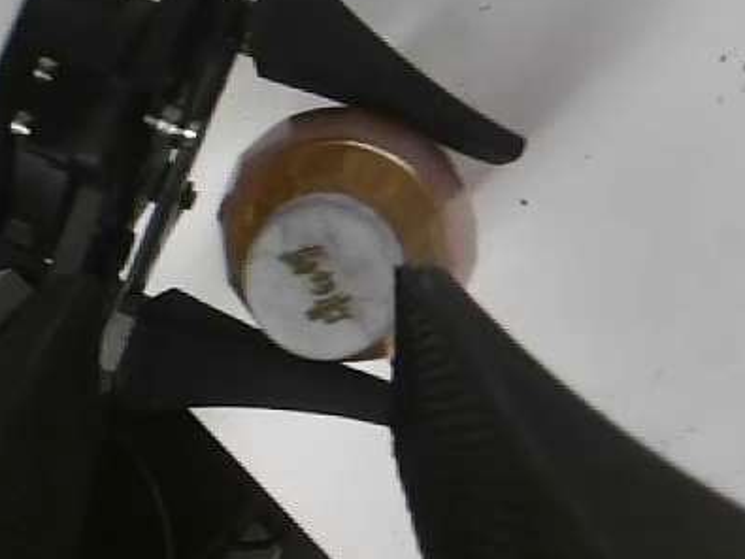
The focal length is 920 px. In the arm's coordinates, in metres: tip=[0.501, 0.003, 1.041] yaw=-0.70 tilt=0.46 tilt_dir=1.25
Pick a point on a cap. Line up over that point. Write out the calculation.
Cap: pixel (323, 280)
Spot straight below the gripper: (294, 284)
Error right in the image ≈ 0.006 m
Error up in the image ≈ 0.001 m
Image right, in the arm's axes = (cos(yaw), sin(yaw)) = (cos(-0.70), sin(-0.70)) = (0.765, -0.644)
Image up, in the arm's axes = (-sin(yaw), cos(yaw)) = (0.644, 0.765)
Move = error right × image right + error up × image up = 0.006 × (0.765, -0.644) + 0.001 × (0.644, 0.765) = (0.005, -0.003) m
Target = tip + move = (0.501, 0.003) + (0.005, -0.003) = (0.506, 0.000) m
Length of the move = √(0.005² + (-0.003)²) = 0.006 m
Lined up before the move (within 0.02 m)? 0.006 < 0.02, so yes
